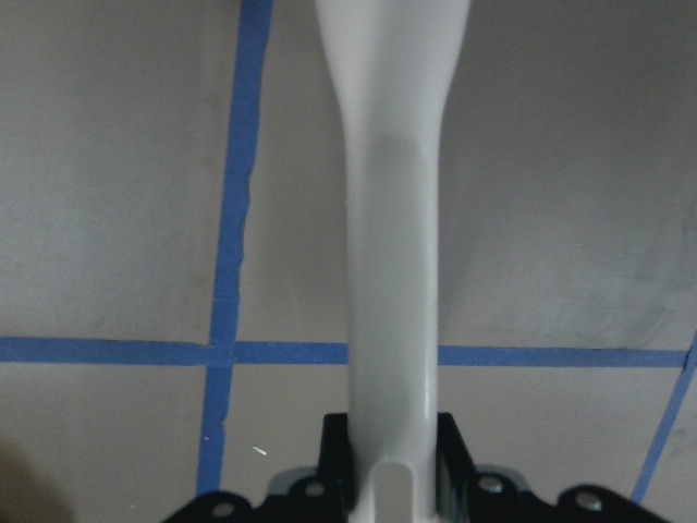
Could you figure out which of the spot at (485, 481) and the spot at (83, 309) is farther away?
The spot at (83, 309)

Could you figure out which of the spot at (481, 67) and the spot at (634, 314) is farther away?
The spot at (634, 314)

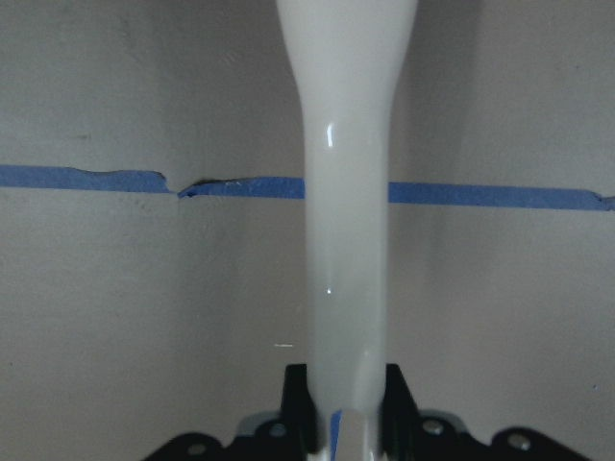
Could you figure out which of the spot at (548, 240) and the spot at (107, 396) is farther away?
The spot at (107, 396)

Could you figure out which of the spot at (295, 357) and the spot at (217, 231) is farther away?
The spot at (295, 357)

